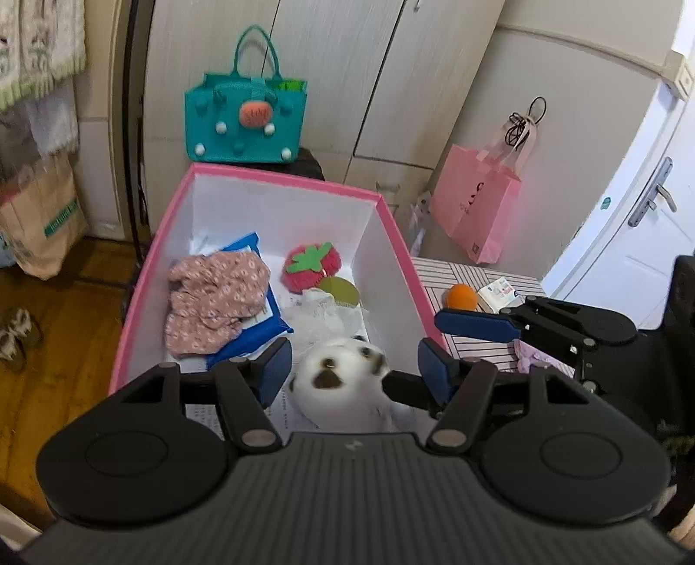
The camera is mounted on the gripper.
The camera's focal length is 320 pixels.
Under 200 cm from the camera, the spot at pixel x=280, y=80?
yes
What depth does the camera see the spot at pixel x=93, y=231 at?
about 104.5 cm
In this picture, how far from the camera is the spot at pixel x=361, y=37?
about 77.7 cm
